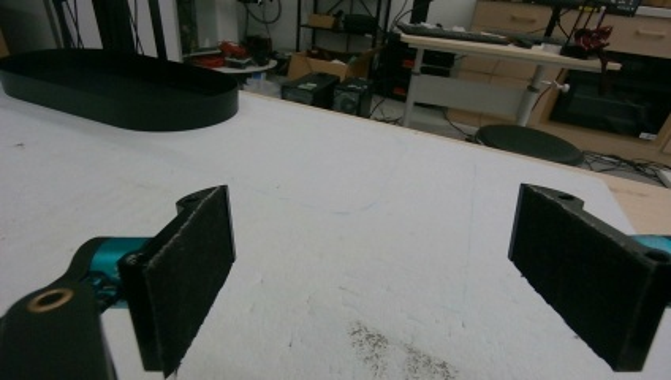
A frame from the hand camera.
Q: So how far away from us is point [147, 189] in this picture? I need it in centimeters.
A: 25.1 cm.
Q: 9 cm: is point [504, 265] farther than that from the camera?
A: Yes.
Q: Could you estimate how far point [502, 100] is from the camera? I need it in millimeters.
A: 1772 mm.
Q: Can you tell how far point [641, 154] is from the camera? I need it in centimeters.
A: 212.0 cm.
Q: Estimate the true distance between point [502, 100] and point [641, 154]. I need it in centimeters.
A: 112.1 cm.
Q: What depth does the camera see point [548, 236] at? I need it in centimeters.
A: 8.9 cm.
